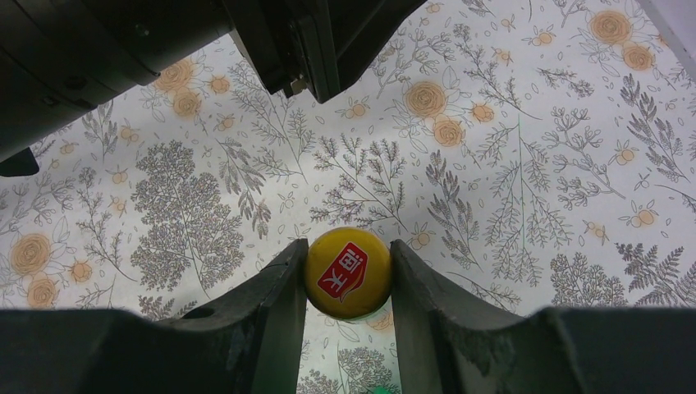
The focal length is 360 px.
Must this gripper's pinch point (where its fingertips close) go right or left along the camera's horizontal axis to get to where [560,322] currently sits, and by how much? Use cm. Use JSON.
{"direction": "right", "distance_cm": 2.0}

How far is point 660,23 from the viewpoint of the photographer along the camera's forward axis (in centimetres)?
35.2

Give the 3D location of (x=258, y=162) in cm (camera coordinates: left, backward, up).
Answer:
(8.9, -34.0, 3.7)

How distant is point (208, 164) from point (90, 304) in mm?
163

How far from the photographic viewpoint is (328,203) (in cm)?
32.6

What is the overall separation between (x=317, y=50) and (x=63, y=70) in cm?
7.6

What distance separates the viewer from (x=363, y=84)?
13.91 inches

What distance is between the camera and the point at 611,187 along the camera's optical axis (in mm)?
313

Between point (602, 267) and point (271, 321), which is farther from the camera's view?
point (602, 267)

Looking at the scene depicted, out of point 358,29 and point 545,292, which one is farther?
point 545,292

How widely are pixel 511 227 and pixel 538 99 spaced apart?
0.129 m

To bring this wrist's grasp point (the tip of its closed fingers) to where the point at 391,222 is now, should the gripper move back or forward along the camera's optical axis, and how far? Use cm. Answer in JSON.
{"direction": "forward", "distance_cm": 16.8}

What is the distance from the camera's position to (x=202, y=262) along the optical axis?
12.58 inches

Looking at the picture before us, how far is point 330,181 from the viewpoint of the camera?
33.1 centimetres

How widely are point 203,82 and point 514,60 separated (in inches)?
12.44

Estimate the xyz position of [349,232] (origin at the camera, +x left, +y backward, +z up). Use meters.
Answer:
(0.001, -0.128, -0.011)

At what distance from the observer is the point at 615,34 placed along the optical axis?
35.0cm

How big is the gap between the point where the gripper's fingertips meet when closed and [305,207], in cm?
18.2

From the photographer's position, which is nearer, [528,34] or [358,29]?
[358,29]

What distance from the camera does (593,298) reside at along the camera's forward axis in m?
0.292

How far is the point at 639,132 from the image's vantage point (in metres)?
0.323

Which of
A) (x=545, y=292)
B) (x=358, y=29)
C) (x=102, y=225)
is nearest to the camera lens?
(x=358, y=29)

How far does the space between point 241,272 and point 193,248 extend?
52 millimetres

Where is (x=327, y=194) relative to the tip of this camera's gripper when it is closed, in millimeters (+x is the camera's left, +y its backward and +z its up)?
(22, -179, 25)

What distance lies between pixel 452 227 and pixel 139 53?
265 millimetres

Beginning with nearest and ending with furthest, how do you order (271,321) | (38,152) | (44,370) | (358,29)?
(44,370) < (271,321) < (358,29) < (38,152)

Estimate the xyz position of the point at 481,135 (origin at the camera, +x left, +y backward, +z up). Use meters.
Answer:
(-0.122, -0.332, 0.061)
